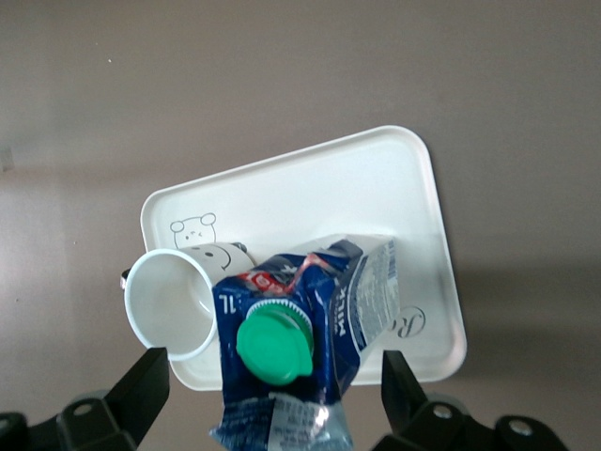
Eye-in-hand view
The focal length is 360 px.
is the tray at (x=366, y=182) on the gripper's right side Yes
Tell me if the cup is further right than the fingers. No
In the image seen by the wrist camera, must the arm shift upward or downward to aim at the tray? Up
What's the approach distance from the fingertips to the cup? Around 19.3 centimetres
